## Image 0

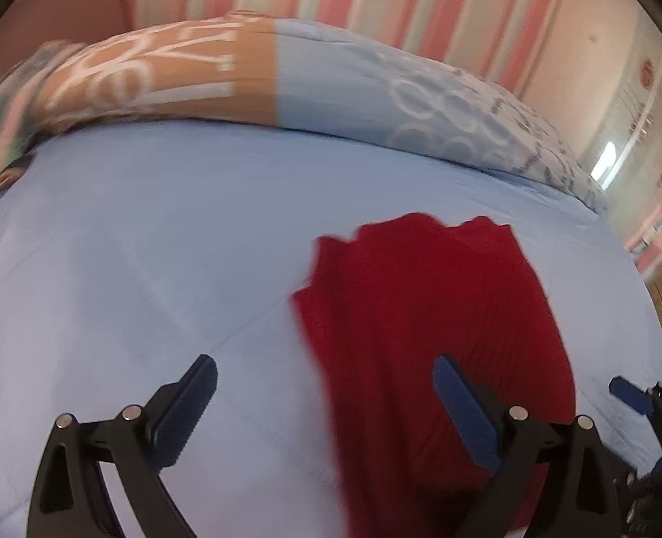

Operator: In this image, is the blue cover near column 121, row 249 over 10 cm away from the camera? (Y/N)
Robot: Y
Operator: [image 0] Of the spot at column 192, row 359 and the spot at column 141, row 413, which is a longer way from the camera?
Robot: spot at column 192, row 359
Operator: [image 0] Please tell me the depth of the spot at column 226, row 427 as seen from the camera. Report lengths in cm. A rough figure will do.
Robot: 15
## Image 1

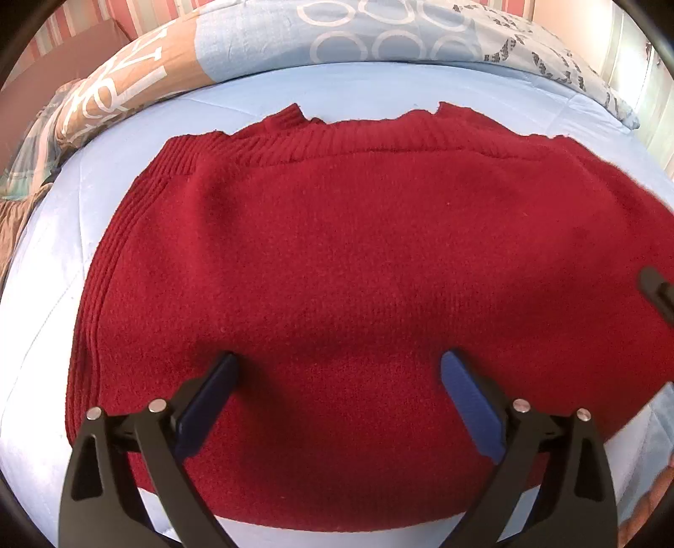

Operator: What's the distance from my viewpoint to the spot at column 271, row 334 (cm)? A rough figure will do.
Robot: 10
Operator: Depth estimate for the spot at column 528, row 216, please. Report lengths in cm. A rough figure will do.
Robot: 12
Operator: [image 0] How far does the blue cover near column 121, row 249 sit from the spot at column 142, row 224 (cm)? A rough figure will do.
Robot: 4
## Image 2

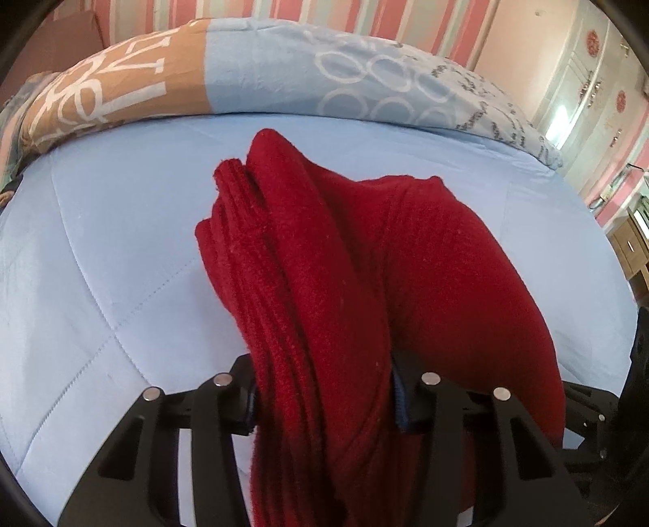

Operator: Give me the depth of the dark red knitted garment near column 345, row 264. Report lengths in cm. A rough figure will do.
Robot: 10
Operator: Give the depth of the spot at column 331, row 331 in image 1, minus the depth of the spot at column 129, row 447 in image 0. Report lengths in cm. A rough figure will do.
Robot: 6
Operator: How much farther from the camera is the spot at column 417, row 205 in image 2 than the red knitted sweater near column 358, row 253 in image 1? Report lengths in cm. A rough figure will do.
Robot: 3
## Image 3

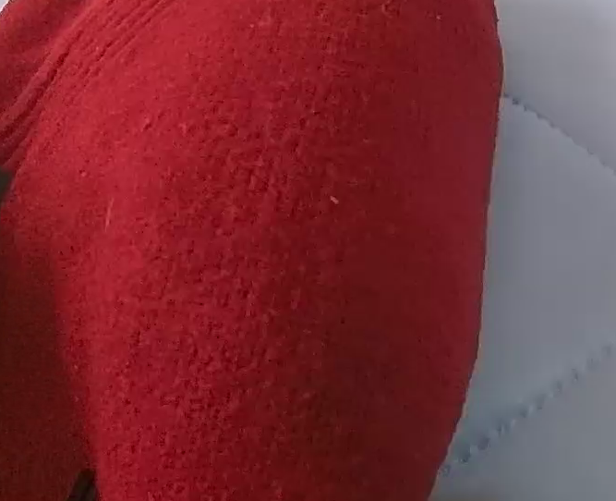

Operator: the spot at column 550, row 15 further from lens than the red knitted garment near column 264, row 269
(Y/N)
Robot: Y
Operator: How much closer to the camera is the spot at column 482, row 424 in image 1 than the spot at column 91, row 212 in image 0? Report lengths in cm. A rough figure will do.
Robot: 17
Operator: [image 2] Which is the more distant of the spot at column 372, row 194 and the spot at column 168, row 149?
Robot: spot at column 168, row 149
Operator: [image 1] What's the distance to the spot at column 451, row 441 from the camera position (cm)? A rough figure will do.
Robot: 8
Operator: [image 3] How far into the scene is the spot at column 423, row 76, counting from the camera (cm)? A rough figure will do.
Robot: 12
